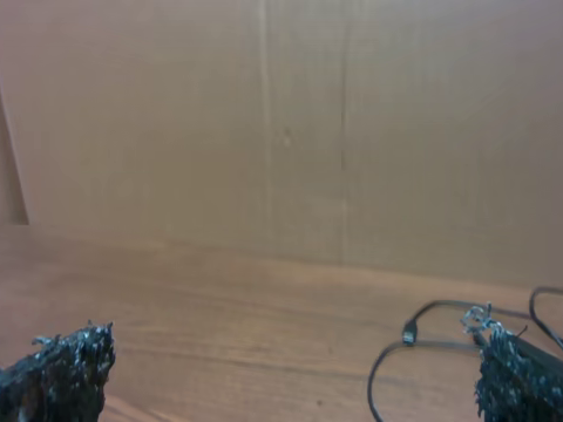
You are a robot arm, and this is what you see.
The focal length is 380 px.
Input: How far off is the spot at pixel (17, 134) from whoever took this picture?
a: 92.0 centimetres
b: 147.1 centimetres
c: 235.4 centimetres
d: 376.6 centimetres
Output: a
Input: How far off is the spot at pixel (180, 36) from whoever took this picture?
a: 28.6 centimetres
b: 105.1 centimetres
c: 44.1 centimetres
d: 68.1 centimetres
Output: d
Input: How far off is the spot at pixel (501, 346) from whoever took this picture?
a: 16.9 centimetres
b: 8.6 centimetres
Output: b
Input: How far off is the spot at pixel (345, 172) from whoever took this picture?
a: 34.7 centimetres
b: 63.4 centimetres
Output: b
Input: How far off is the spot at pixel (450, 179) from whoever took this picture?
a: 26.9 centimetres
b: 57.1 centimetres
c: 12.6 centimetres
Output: b
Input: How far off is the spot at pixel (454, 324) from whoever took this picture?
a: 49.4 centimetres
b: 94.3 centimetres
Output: a
